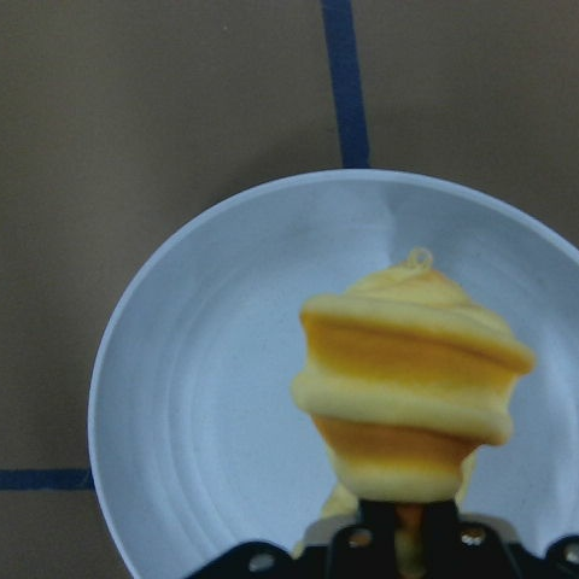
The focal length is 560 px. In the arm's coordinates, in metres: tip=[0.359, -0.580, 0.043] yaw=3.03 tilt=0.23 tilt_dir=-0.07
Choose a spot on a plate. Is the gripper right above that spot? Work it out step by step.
Plate: at (206, 458)
Going straight down, the gripper lands at: (420, 430)
Offset right in the image ≈ -0.084 m
Offset up in the image ≈ -0.015 m
Image right, in the arm's axes = (cos(yaw), sin(yaw)) = (cos(3.03), sin(3.03)) = (-0.994, 0.111)
Image up, in the arm's axes = (-sin(yaw), cos(yaw)) = (-0.111, -0.994)
Move = offset right × image right + offset up × image up = -0.084 × (-0.994, 0.111) + (-0.015) × (-0.111, -0.994) = (0.085, 0.006) m
New position = tip + move = (0.359, -0.580) + (0.085, 0.006) = (0.444, -0.574) m
Distance to move = √(0.085² + 0.006²) = 0.085 m
Lined up (within 0.02 m)? 0.085 ≥ 0.02, so no
